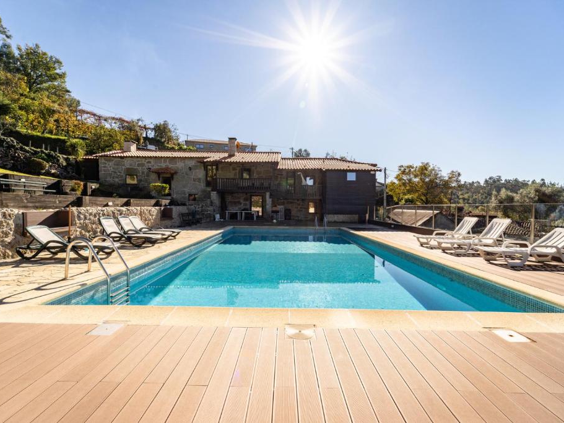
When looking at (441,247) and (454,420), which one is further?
(441,247)

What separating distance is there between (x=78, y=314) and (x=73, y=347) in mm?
854

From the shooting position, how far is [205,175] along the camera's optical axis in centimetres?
1952

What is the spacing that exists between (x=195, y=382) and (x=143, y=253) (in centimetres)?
566

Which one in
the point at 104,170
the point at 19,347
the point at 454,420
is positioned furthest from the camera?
the point at 104,170

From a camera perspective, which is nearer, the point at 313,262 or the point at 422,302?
the point at 422,302

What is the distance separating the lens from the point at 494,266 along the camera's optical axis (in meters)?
5.64

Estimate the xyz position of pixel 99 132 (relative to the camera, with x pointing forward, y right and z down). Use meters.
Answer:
(23.71, -16.36, -7.06)

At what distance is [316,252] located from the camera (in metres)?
9.30

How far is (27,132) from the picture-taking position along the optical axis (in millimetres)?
18856

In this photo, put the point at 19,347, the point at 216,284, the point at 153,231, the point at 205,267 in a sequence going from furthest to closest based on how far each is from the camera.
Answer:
the point at 153,231 > the point at 205,267 > the point at 216,284 > the point at 19,347

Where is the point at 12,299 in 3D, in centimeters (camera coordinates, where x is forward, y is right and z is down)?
(324, -332, 108)

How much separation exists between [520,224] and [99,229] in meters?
14.4

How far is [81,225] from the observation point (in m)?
7.87

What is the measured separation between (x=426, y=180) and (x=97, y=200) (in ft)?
102

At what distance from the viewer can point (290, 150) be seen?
1860 inches

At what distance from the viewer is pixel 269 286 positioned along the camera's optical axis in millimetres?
5587

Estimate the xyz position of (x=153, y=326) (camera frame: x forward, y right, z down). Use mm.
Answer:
(2608, -1270, 1129)

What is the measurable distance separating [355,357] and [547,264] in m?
6.34

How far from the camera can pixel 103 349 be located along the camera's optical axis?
2.15 metres

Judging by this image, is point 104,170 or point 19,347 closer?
point 19,347

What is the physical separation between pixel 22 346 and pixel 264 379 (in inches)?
80.8

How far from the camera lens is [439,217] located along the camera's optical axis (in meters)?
13.8
